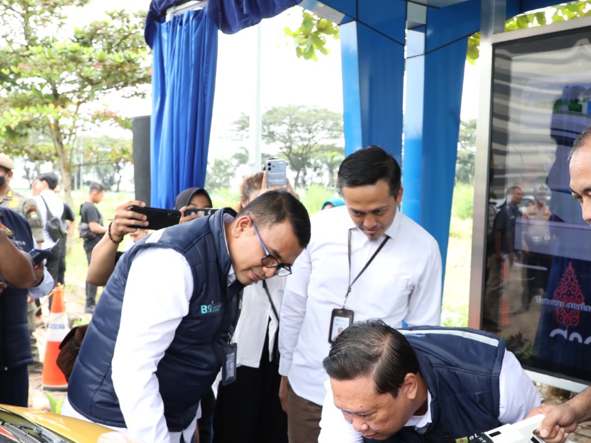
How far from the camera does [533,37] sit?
12.9 ft

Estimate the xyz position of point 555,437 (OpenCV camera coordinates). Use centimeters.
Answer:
(73, 61, 198)

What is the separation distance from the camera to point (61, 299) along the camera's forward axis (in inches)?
323

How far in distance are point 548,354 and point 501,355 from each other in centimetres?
215

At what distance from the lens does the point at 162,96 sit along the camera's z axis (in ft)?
19.1

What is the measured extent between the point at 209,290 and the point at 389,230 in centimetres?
105

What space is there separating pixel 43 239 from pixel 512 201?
693cm

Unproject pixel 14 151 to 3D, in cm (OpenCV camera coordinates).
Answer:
(-596, -146, 1671)

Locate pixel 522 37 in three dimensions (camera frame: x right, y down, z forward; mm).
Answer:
(1232, -996, 3978)

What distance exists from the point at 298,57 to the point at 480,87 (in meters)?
3.09

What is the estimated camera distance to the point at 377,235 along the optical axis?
10.7 feet

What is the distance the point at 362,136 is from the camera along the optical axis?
16.3 feet

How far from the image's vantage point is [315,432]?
133 inches

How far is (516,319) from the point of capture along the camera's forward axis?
4250mm

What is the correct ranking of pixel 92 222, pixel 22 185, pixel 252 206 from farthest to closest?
pixel 22 185, pixel 92 222, pixel 252 206

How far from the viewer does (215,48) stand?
5.28 meters

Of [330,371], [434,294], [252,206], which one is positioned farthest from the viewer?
[434,294]

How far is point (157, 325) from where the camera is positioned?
2.43 m

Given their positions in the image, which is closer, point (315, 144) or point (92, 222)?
point (92, 222)

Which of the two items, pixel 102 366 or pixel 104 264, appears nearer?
pixel 102 366

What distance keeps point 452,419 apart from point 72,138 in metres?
15.7

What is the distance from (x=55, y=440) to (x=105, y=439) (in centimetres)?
23

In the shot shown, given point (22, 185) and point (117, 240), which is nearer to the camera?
point (117, 240)
